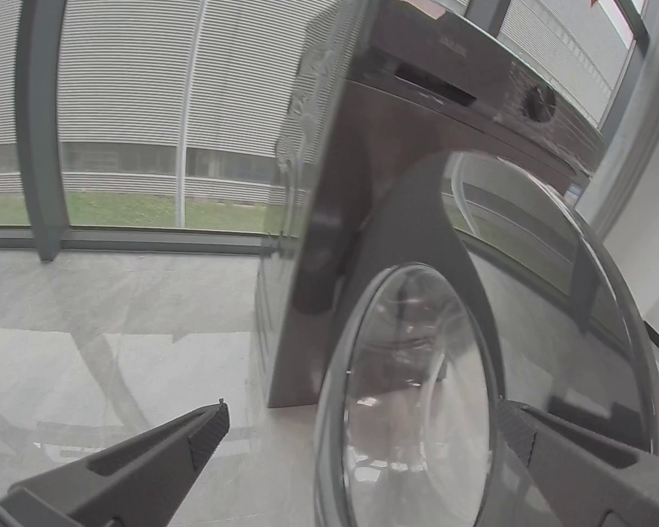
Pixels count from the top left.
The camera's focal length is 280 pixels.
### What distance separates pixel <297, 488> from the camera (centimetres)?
51.7 cm

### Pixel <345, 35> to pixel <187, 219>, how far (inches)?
40.1 in

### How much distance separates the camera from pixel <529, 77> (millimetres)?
295 mm

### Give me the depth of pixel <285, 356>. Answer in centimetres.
52.4 cm

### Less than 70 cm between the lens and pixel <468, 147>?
Yes

